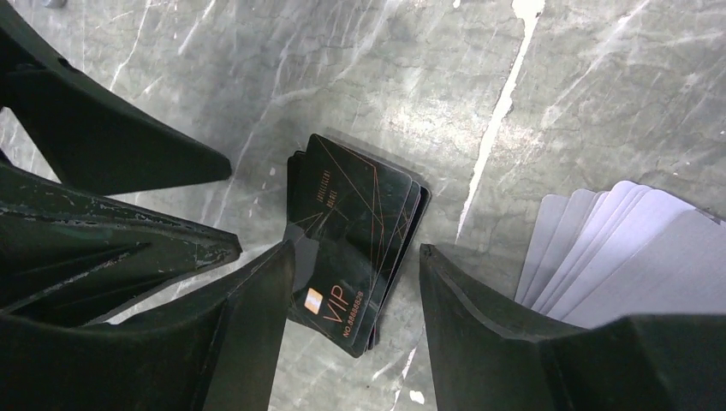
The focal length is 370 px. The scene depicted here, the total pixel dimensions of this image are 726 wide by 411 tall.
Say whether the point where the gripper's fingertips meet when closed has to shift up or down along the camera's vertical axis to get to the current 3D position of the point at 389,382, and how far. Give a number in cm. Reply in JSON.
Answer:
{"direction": "down", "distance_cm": 6.4}

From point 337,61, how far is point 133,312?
0.239 metres

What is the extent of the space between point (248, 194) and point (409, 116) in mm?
103

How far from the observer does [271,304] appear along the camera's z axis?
0.113 meters

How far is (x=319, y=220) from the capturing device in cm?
17.2

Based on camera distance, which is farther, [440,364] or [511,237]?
[511,237]

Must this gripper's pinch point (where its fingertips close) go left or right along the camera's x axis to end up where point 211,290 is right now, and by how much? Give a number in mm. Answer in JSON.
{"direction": "left", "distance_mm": 35}

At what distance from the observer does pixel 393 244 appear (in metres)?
0.155

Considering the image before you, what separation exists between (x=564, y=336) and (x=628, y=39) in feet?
0.361

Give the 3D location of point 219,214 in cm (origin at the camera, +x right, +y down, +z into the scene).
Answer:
(-8.9, 0.6, 21.9)

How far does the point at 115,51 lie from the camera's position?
259 millimetres

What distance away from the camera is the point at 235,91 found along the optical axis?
0.200 meters

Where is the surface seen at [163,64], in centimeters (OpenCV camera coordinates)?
(-12.9, -8.7, 23.1)

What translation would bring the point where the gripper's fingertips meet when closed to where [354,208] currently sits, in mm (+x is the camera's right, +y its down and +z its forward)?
(-1, -17, 12)

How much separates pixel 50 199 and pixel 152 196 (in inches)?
5.93

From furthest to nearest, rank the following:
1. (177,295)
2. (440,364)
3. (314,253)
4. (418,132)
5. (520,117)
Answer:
(177,295)
(314,253)
(418,132)
(520,117)
(440,364)

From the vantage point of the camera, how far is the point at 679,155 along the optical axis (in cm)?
10.8

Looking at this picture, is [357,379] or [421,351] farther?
[357,379]

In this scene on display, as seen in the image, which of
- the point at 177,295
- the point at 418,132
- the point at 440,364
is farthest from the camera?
the point at 177,295

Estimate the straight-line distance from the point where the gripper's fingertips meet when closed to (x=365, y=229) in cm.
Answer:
1.4

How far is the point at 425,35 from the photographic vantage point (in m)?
0.143

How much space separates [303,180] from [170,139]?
0.229 ft

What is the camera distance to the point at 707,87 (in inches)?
4.06

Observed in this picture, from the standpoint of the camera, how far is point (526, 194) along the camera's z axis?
131 mm

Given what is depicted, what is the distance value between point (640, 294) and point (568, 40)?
0.271 feet

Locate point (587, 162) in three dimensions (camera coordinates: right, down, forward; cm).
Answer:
(7.1, -1.4, 12.0)
